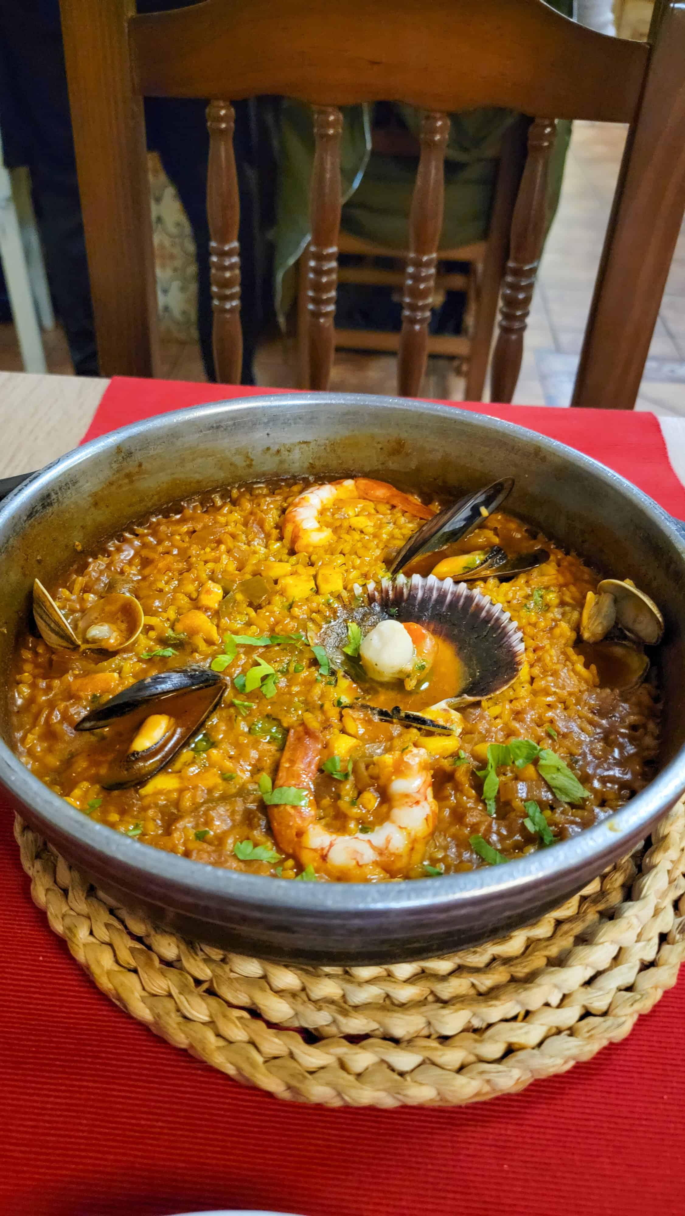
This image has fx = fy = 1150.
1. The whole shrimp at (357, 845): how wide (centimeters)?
6.0
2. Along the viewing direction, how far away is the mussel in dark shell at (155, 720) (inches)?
17.9
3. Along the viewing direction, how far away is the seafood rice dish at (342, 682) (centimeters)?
48.4
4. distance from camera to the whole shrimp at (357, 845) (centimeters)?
40.5
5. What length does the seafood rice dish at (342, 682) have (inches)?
10.6
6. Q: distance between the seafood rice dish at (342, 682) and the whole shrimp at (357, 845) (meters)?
0.095
